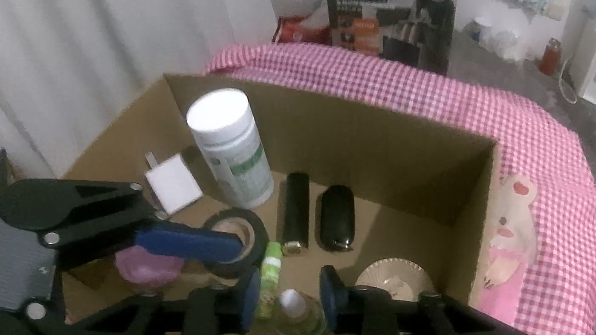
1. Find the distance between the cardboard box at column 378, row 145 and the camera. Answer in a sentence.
From the viewpoint of this photo, the cardboard box at column 378, row 145 is 23.3 centimeters away.
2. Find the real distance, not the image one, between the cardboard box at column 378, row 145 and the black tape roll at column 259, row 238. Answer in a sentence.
The real-world distance between the cardboard box at column 378, row 145 and the black tape roll at column 259, row 238 is approximately 12.3 centimeters.
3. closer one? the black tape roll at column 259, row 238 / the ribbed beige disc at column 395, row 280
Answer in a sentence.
Comparing the black tape roll at column 259, row 238 with the ribbed beige disc at column 395, row 280, the nearer to the camera is the ribbed beige disc.
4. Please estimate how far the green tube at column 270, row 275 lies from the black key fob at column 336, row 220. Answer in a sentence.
The vector from the green tube at column 270, row 275 to the black key fob at column 336, row 220 has a length of 7.2 centimeters.
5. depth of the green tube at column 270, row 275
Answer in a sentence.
The picture puts the green tube at column 270, row 275 at a depth of 24.8 centimeters.
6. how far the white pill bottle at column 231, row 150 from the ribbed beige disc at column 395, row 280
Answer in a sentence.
A string stretched from the white pill bottle at column 231, row 150 to the ribbed beige disc at column 395, row 280 would measure 15.3 centimeters.
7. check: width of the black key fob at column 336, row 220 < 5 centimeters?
Yes.
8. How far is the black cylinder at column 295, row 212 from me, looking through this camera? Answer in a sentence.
The picture puts the black cylinder at column 295, row 212 at a depth of 27.9 centimeters.
